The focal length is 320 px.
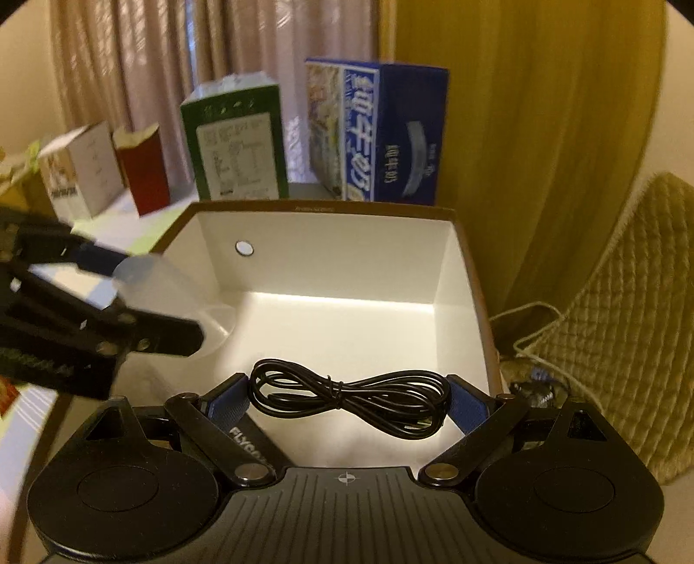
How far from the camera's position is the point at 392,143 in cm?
32.3

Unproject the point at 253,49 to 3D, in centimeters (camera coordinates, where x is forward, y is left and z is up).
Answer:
(97.8, 36.9, 100.7)

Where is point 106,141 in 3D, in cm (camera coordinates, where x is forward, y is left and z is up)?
(49.9, 51.6, 34.5)

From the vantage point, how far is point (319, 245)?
29.8 cm

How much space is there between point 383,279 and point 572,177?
454mm

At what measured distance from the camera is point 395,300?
337 millimetres

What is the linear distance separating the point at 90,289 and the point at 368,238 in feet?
1.330

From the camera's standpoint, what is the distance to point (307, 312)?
0.334 meters

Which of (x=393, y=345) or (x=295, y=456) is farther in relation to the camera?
(x=393, y=345)

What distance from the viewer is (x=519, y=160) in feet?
1.514

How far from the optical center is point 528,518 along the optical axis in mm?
40

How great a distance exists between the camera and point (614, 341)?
419mm

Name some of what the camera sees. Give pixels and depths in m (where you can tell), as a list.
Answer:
- white box (78, 174): 0.444 m
- coiled black cable (347, 397)
- box wall (330, 260): 0.311 m
- red box (143, 169): 0.449 m
- cup (174, 291)
- floor (669, 517)

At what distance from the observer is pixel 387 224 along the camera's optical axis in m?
0.275

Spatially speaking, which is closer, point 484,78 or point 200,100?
point 200,100

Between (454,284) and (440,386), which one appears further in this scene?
(454,284)

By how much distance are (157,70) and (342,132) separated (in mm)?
1320

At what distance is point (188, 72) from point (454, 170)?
1.242 metres
